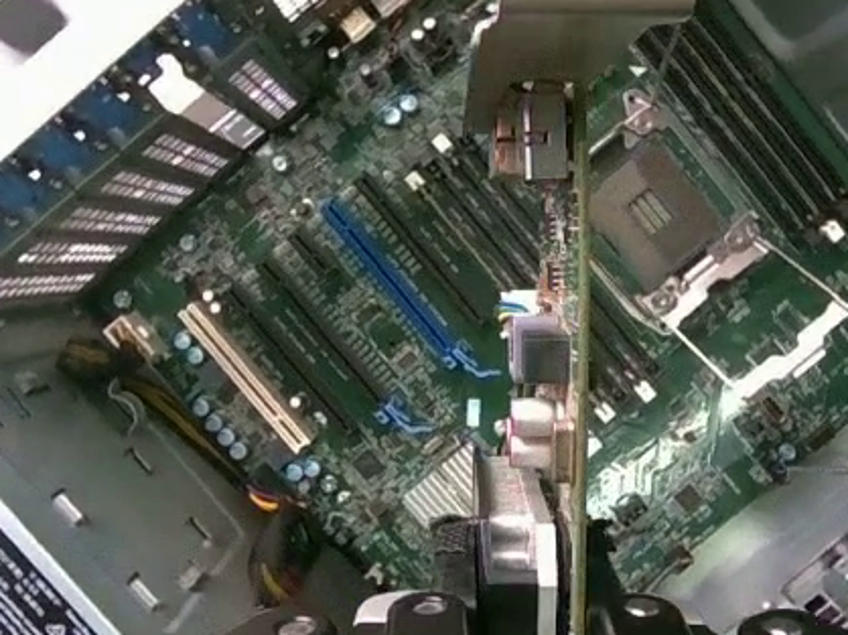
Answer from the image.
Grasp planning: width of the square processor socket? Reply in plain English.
47 mm or so.
